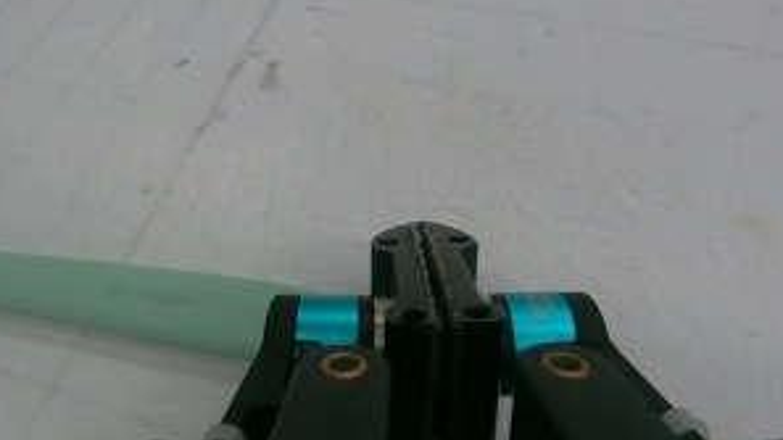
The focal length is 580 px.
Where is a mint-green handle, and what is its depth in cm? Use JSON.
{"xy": [64, 291], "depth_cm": 11.7}
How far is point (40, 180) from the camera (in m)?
0.133
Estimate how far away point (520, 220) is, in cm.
12.3
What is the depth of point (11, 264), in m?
0.121
